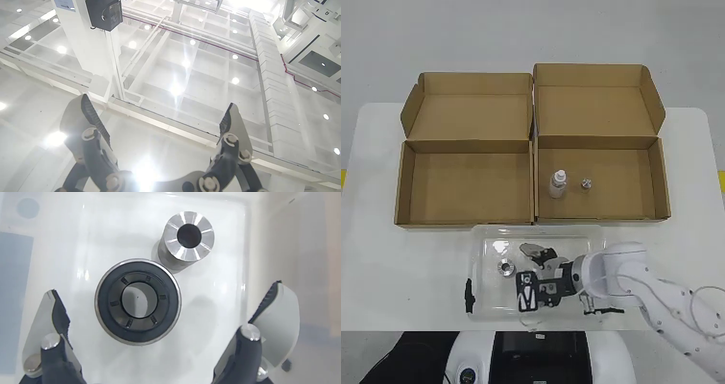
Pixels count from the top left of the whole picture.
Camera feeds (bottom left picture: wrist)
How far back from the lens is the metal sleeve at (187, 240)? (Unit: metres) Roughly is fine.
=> Around 0.14 m.
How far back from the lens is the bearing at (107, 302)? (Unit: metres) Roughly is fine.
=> Around 0.11 m.
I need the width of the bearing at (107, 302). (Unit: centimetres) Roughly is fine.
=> About 5 cm, judging by the image.
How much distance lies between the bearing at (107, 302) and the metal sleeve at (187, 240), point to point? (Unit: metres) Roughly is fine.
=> That's roughly 0.07 m.
